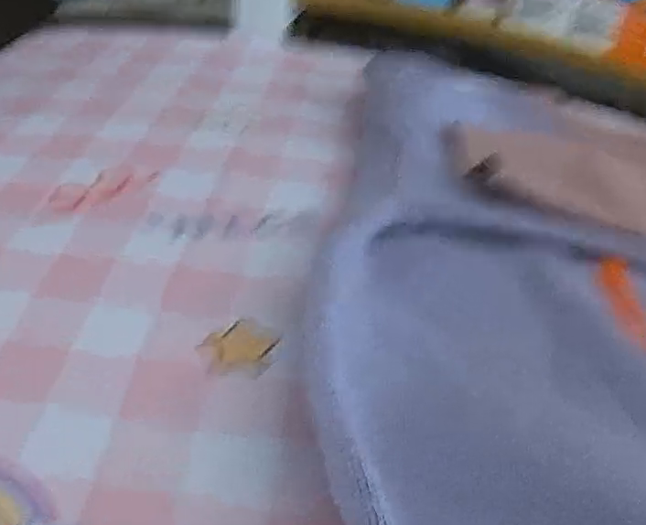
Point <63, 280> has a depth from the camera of twenty-six centimetres.
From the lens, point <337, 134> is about thirty-eight centimetres away.
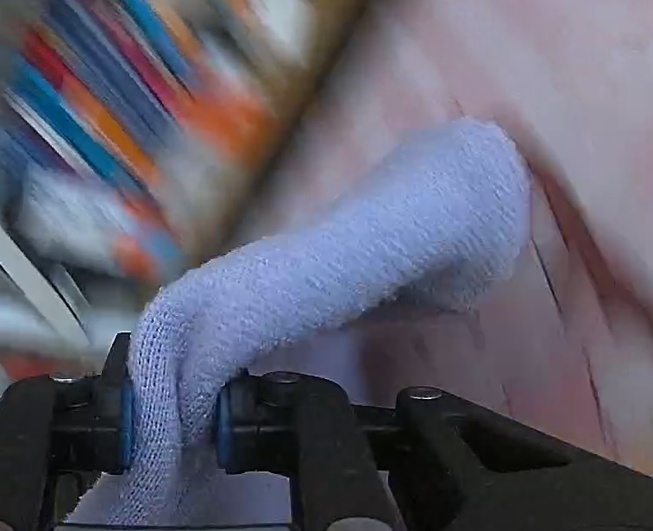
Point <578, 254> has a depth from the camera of twenty-six centimetres.
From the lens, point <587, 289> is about twenty-five centimetres away.
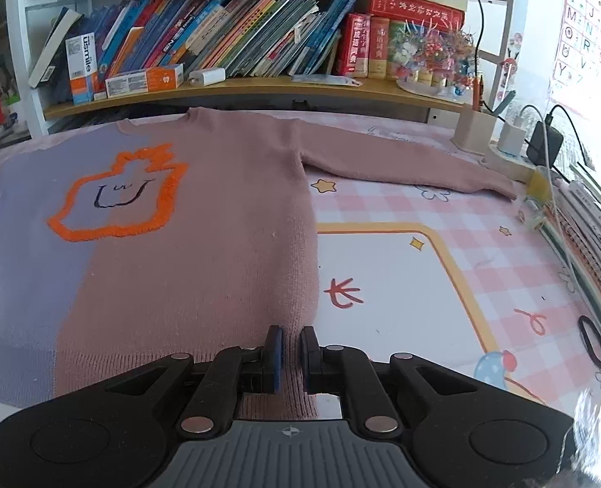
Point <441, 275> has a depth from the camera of twenty-three centimetres.
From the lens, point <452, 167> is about thirty-seven centimetres away.
